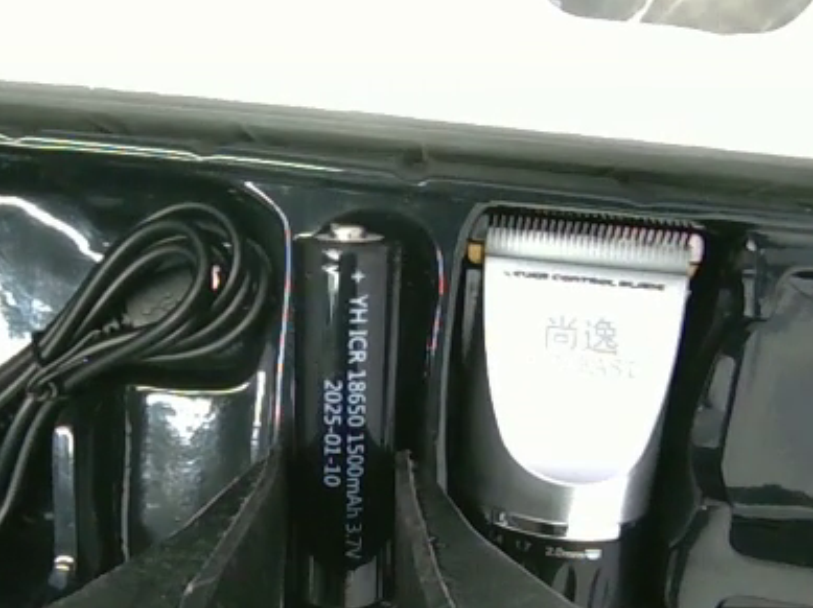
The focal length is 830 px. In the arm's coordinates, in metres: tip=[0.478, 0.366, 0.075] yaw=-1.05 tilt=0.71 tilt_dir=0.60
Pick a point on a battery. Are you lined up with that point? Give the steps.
Battery: at (347, 266)
Spot straight below the gripper: (337, 477)
Error right in the image: about 0.004 m
Error up in the image: about 0.038 m
Image right, in the arm's axes = (cos(yaw), sin(yaw)) = (cos(-1.05), sin(-1.05)) = (0.498, -0.867)
Image up, in the arm's axes = (-sin(yaw), cos(yaw)) = (0.867, 0.498)
Move = error right * image right + error up * image up = 0.004 * (0.498, -0.867) + 0.038 * (0.867, 0.498) = (0.035, 0.015) m
Target = tip + move = (0.478, 0.366) + (0.035, 0.015) = (0.513, 0.381) m
Distance to move = sqrt(0.035^2 + 0.015^2) = 0.038 m
Lined up (within 0.02 m)? 0.038 >= 0.02, so no
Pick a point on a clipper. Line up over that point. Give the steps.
Clipper: at (575, 329)
Spot straight below the gripper: (337, 477)
Error right in the image: about 0.044 m
Error up in the image: about 0.026 m
Image right, in the arm's axes = (cos(yaw), sin(yaw)) = (cos(-1.05), sin(-1.05)) = (0.498, -0.867)
Image up, in the arm's axes = (-sin(yaw), cos(yaw)) = (0.867, 0.498)
Move = error right * image right + error up * image up = 0.044 * (0.498, -0.867) + 0.026 * (0.867, 0.498) = (0.044, -0.025) m
Target = tip + move = (0.478, 0.366) + (0.044, -0.025) = (0.522, 0.341) m
Distance to move = sqrt(0.044^2 + (-0.025)^2) = 0.051 m
Lined up before the move (within 0.02 m)? 0.051 >= 0.02, so no
